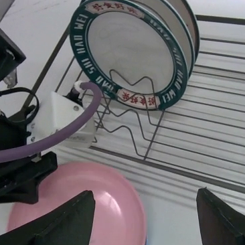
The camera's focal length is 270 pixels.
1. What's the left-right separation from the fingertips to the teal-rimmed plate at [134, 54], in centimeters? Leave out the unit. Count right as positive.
-2.2
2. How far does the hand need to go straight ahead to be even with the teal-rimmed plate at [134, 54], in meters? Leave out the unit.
0.302
